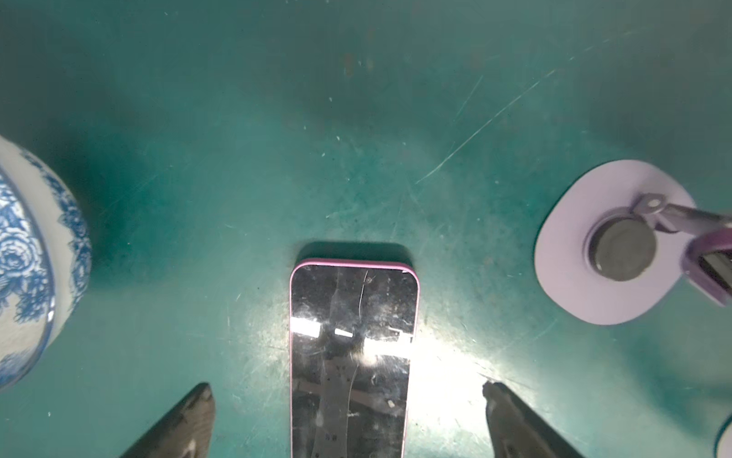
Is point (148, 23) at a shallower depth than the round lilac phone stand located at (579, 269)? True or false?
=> True.
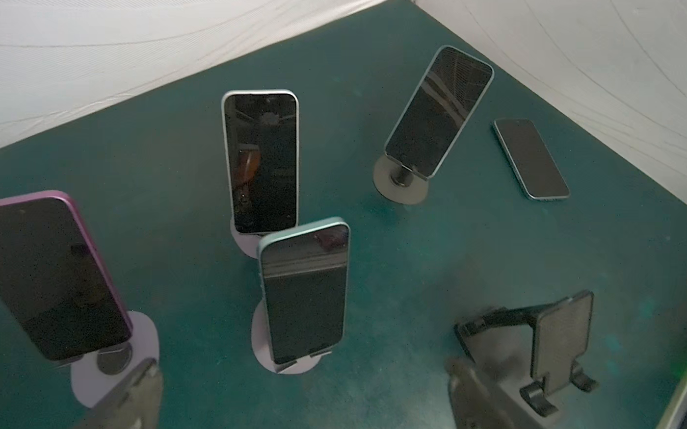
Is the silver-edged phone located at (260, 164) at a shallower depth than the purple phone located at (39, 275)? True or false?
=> False.
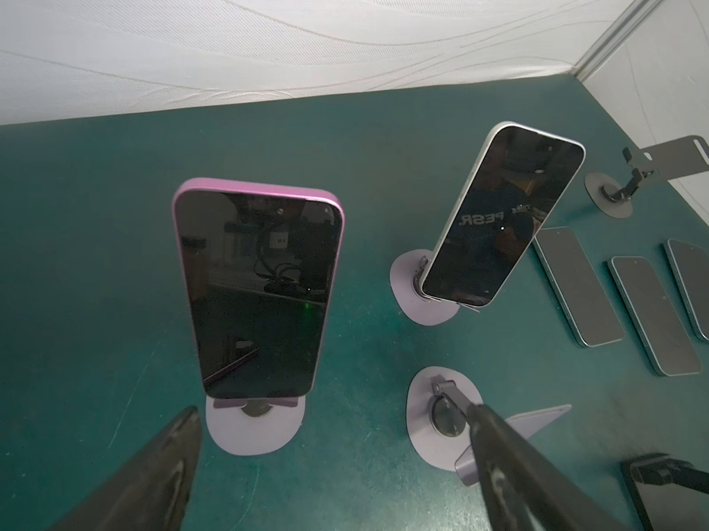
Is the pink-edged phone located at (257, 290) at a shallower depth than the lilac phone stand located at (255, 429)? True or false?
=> True.
